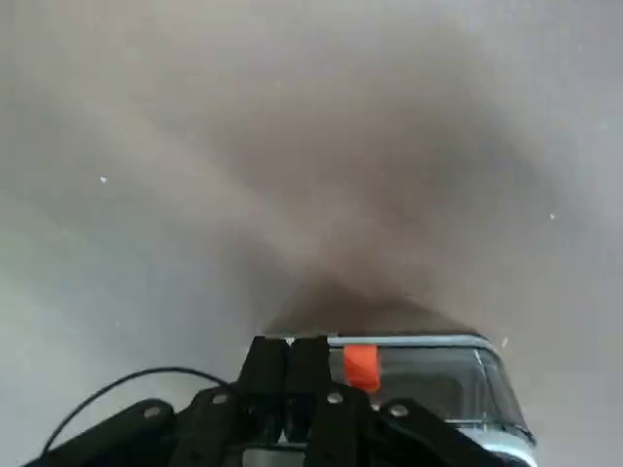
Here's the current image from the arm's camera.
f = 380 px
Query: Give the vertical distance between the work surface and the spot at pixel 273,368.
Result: About 6.3 cm.
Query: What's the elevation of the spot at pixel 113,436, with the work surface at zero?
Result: About 9.8 cm.
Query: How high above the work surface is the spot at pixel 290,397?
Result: About 7.4 cm.
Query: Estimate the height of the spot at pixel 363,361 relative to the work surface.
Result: About 2.2 cm.
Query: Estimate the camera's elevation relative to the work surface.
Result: About 14.2 cm.
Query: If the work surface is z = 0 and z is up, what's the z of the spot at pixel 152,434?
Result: About 9.5 cm.
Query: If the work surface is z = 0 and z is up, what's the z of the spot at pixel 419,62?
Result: About 0.0 cm.
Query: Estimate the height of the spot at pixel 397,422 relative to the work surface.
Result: About 8.3 cm.
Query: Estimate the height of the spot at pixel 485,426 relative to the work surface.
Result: About 4.7 cm.
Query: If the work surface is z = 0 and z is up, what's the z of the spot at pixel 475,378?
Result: About 2.2 cm.
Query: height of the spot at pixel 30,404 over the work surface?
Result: About 0.0 cm.
